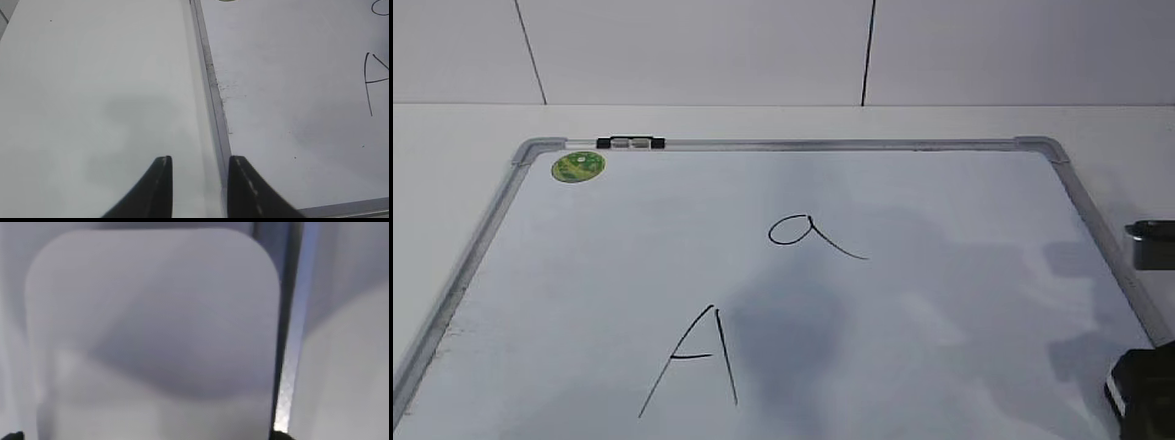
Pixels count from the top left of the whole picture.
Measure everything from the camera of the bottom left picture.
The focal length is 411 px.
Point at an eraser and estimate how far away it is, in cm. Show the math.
Pixel: (152, 395)
Opposite edges: (39, 408), (270, 408)
Size in pixels = 270 - 39 = 231 px
Physical size ~ 6.0 cm
Depth = focal length * physical size / size in pixels = 411 * 6.0 / 231 = 10.7 cm
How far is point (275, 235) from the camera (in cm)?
12.5
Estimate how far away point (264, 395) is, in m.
0.106
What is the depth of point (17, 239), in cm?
12.9
